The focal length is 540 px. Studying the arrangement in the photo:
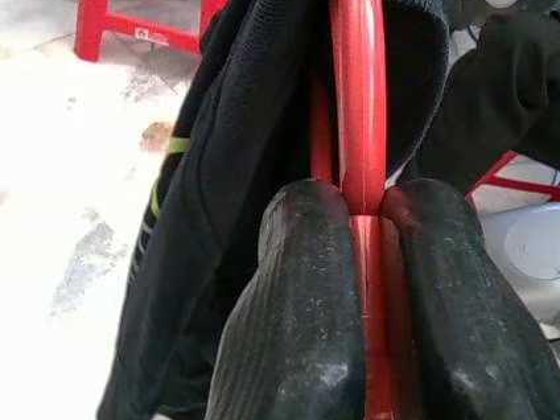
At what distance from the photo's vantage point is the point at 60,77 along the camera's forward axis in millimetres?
1142

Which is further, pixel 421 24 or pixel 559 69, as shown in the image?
pixel 559 69

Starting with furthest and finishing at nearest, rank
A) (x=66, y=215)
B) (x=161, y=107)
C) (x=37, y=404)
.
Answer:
(x=161, y=107), (x=66, y=215), (x=37, y=404)

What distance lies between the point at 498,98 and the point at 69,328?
28.31 inches

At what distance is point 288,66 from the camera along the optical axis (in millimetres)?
123

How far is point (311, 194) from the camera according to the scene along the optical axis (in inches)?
3.15

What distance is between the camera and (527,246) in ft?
1.056

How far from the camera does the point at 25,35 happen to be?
1.175 m

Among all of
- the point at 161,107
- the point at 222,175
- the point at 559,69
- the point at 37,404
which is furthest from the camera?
the point at 161,107

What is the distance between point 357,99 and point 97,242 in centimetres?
94.1

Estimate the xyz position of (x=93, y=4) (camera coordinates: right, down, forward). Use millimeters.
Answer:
(-387, -428, 1108)

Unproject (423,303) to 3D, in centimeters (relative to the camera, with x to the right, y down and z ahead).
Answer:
(1.7, 1.1, 6.3)

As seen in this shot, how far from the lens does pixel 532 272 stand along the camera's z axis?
313mm

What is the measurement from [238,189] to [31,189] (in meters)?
0.948

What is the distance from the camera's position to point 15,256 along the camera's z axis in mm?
910

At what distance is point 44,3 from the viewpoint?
48.95 inches

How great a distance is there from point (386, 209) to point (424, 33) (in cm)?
4.8

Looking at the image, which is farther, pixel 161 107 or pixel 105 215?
pixel 161 107

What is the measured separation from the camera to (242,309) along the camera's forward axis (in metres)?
0.066

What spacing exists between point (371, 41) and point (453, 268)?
42mm

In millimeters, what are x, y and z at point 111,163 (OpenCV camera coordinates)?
(-326, -93, 1063)

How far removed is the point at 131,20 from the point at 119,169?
0.332 meters

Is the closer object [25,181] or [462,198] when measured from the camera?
[462,198]
